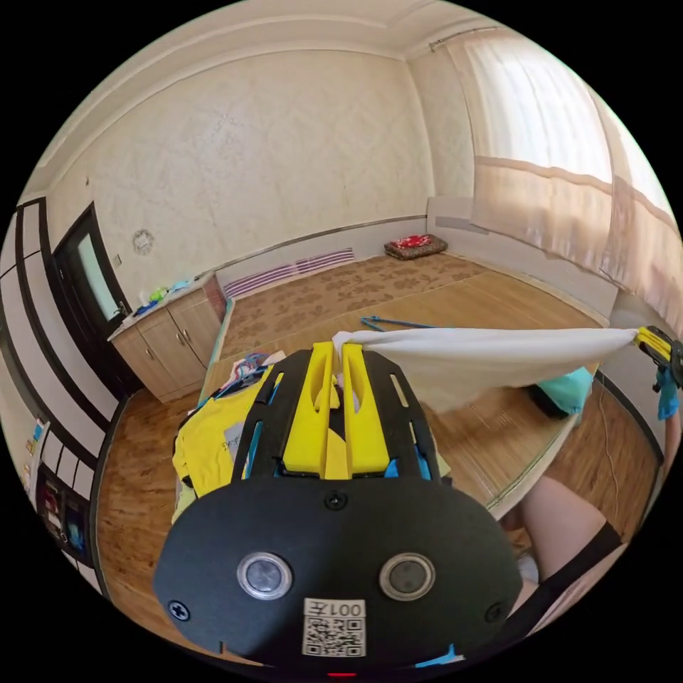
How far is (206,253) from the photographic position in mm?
1374

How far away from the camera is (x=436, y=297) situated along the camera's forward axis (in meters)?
1.05

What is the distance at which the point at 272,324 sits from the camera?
114.5cm

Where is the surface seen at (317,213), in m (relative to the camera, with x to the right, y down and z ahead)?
(-0.228, -1.163, 1.527)

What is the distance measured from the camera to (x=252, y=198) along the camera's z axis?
127.2 cm

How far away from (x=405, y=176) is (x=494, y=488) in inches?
93.41

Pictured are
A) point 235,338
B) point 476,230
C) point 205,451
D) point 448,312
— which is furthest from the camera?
point 476,230

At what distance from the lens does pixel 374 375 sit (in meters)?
0.10

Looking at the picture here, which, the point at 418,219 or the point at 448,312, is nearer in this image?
the point at 448,312

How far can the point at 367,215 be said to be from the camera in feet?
5.48

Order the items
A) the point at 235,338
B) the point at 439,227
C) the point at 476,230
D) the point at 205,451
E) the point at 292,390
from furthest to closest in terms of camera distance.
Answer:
the point at 439,227, the point at 476,230, the point at 235,338, the point at 205,451, the point at 292,390

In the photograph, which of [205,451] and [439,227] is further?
[439,227]

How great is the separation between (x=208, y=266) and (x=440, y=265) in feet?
6.48

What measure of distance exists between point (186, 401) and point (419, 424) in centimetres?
204.8

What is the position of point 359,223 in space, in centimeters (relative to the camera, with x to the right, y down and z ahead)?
(15.3, -116.2, 169.2)

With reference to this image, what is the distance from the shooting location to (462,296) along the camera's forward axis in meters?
1.01

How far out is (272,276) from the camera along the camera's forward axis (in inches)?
65.21

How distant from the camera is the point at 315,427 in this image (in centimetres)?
7.3

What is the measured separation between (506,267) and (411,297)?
101.7 cm

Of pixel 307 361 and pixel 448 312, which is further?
pixel 448 312

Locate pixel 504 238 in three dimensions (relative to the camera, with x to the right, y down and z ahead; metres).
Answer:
(1.302, -0.866, 1.155)

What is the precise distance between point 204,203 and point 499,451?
7.294ft

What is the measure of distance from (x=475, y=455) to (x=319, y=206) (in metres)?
1.93
